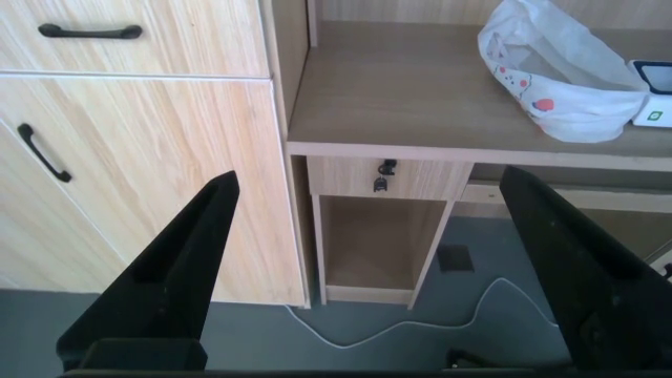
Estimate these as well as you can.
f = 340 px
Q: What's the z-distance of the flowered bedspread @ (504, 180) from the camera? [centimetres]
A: no flowered bedspread in view
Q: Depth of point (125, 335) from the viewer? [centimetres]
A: 7.3
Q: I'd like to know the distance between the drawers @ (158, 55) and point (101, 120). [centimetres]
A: 16.6
